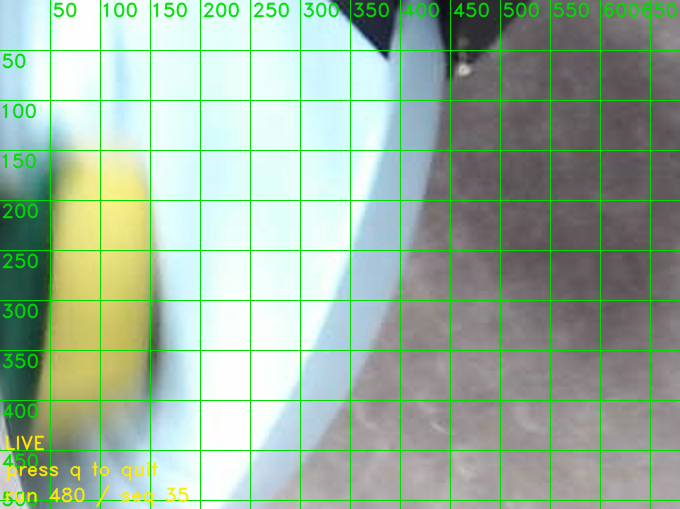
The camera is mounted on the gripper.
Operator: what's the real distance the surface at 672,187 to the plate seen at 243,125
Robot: 14.5cm.
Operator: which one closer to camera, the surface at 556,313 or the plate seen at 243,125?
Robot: The plate seen at 243,125.
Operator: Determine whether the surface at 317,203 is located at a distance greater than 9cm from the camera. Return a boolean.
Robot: True
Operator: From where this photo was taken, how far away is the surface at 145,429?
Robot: 19.6cm.
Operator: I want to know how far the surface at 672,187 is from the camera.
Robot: 26.1cm.
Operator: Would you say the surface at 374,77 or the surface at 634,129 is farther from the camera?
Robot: The surface at 634,129.
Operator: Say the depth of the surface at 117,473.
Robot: 19.7cm.
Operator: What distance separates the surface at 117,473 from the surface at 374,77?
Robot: 10.7cm.
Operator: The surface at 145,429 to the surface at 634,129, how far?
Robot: 15.9cm.
